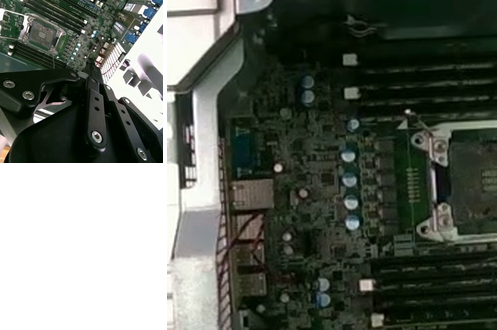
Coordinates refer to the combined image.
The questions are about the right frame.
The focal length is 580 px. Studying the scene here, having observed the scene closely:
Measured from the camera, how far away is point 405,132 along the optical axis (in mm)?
363

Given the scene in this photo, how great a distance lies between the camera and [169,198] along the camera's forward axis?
1.244ft

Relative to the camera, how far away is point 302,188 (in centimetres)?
35.4

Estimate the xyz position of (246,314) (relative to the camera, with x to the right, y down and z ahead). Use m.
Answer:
(-0.049, 0.087, 0.337)

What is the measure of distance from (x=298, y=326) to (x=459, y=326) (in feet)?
0.33

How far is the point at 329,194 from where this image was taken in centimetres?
36.1

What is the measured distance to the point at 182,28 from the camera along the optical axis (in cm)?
21.5

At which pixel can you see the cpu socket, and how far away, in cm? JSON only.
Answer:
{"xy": [496, 178], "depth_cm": 36.2}

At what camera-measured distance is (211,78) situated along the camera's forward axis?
227 mm

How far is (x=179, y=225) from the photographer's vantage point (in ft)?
0.72

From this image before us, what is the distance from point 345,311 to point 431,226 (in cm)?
7.5

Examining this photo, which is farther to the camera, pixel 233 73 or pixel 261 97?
pixel 261 97

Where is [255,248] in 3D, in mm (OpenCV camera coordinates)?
(-45, 49, 344)

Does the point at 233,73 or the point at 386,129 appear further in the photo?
the point at 386,129

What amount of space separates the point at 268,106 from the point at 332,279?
0.11 m

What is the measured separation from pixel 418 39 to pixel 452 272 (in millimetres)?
147

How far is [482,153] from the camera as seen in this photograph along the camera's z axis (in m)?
0.36
